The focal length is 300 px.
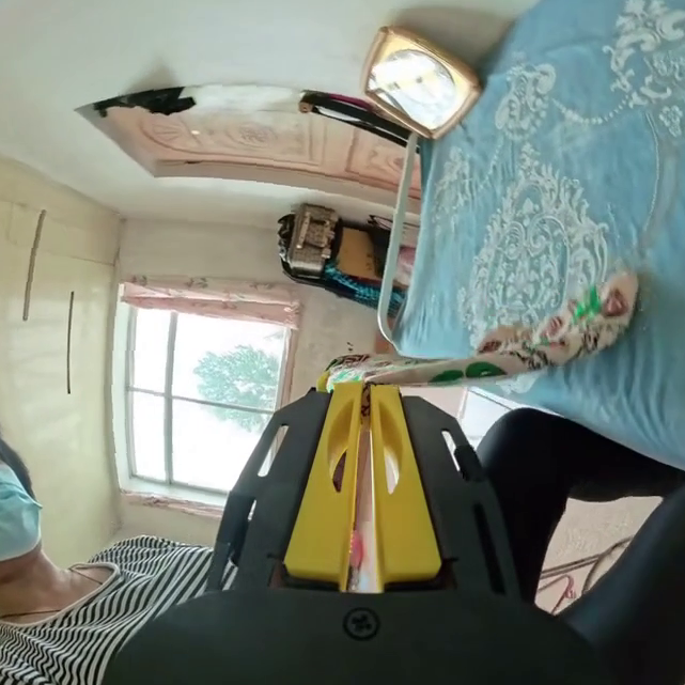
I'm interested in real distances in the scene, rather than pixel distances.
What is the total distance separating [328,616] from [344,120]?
5.814 ft

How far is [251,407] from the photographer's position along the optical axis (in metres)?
3.878

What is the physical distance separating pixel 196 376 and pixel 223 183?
2496 mm

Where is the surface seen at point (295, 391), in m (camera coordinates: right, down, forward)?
(-0.585, 0.591, 3.624)

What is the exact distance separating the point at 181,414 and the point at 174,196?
2803mm

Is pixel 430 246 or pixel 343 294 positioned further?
pixel 343 294

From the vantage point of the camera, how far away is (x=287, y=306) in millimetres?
3497

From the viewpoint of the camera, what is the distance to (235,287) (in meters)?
3.424

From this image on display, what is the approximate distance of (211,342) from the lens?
3.727m

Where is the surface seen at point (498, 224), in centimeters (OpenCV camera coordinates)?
(35.7, -28.8, 62.4)

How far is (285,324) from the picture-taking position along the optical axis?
11.516 feet

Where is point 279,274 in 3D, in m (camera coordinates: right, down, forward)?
(-0.740, -0.811, 3.475)

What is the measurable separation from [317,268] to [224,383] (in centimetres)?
208.5

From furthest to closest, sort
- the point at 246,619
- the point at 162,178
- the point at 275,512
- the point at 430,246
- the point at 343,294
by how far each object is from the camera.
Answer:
the point at 343,294 → the point at 162,178 → the point at 430,246 → the point at 275,512 → the point at 246,619

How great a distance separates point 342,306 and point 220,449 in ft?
8.610

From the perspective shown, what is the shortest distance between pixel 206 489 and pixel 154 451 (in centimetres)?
100.3

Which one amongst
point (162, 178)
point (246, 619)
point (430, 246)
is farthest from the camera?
point (162, 178)

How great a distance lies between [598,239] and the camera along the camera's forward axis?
1.101 feet

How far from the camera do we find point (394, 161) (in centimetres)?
184.4

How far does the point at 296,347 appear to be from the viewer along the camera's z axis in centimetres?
362.7

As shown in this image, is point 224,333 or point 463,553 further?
point 224,333

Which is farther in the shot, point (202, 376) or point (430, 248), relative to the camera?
point (202, 376)

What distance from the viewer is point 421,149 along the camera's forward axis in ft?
3.964
